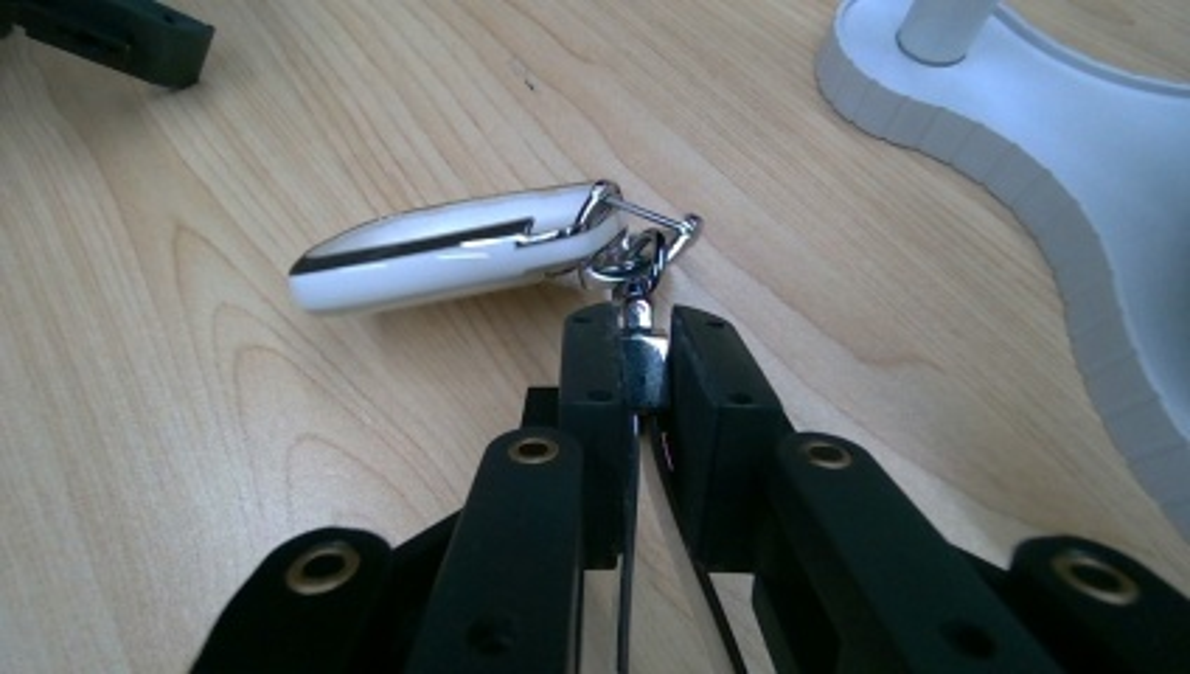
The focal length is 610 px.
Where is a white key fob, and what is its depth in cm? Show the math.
Location: (472, 245)
Edge pixels: (289, 280), (618, 220)
Apparent span = √((618 - 289)² + (280 - 220)²) = 334 px
Physical span ≈ 7.3 cm
Depth = focal length × physical span / apparent span = 610 × 7.3 / 334 = 13.3 cm
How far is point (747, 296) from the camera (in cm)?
15.4
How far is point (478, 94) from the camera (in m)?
0.19
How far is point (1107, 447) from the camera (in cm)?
13.5
